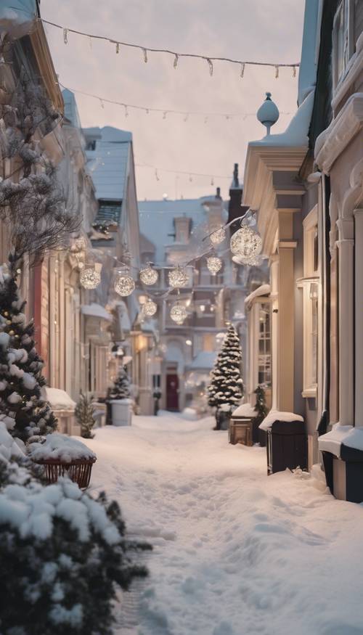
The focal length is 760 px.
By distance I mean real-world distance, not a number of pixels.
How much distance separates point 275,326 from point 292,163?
3357 mm

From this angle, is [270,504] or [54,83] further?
[54,83]

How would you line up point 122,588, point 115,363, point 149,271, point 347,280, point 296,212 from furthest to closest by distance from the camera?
point 115,363, point 149,271, point 296,212, point 347,280, point 122,588

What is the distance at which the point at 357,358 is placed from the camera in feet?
26.8

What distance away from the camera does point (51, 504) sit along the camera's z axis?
12.3ft

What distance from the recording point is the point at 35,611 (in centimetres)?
350

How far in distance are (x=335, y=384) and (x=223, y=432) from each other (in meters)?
16.1

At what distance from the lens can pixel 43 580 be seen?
3.46 meters

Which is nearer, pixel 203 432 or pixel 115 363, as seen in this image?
pixel 203 432

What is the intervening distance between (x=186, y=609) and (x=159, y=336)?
46.6 metres

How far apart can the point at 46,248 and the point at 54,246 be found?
0.25 meters

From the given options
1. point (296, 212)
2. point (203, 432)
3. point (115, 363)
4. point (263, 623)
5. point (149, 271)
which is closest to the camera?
point (263, 623)

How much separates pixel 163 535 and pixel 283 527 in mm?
1377

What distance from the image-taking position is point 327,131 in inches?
351

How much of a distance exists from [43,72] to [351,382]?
8.41 metres

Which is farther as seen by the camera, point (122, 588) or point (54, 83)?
point (54, 83)

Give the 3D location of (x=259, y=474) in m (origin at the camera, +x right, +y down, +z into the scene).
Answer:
(1.27, 2.56, 12.29)

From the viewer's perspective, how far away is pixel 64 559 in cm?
351

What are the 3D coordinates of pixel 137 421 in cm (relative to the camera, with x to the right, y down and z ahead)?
(-196, 463, 3375)

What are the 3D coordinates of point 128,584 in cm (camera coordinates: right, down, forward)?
(-26, 134, 381)

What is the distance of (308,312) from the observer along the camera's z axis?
39.2 ft

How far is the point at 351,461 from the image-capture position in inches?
313

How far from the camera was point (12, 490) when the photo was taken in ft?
12.7
